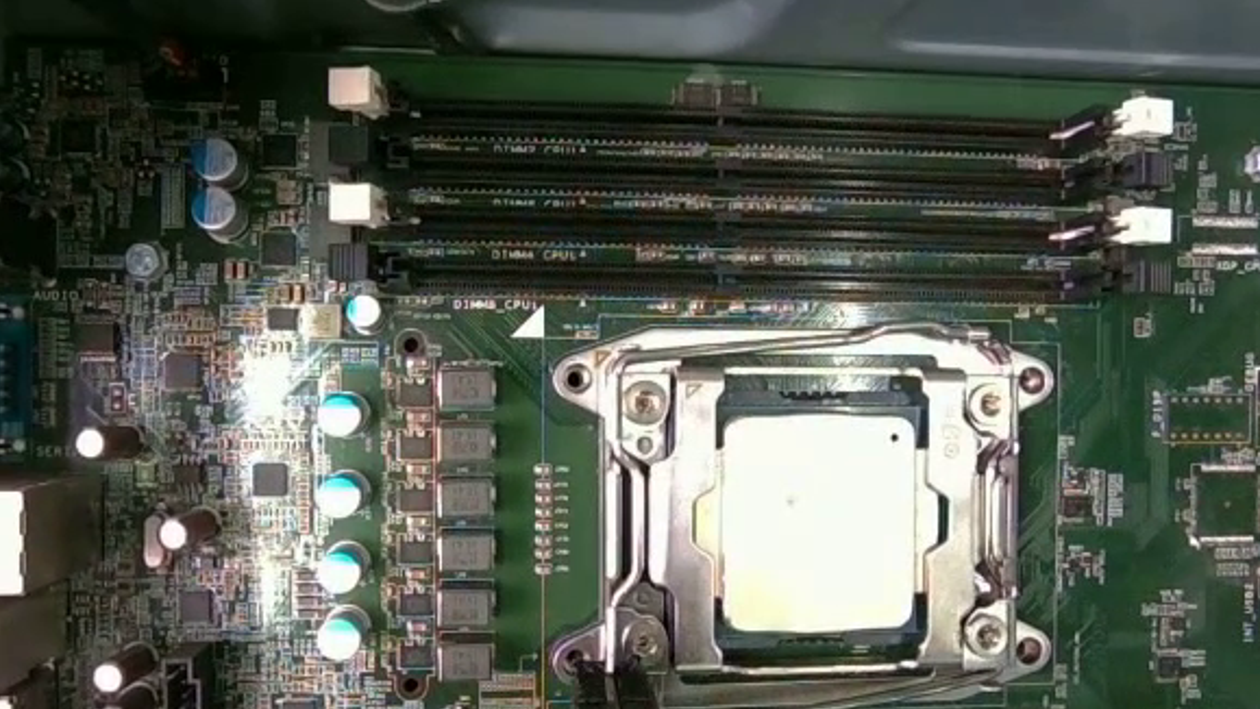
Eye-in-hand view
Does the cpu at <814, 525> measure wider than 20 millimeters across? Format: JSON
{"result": true}
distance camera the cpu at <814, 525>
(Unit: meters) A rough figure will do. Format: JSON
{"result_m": 0.17}
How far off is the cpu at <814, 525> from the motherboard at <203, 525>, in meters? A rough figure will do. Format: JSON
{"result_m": 0.12}
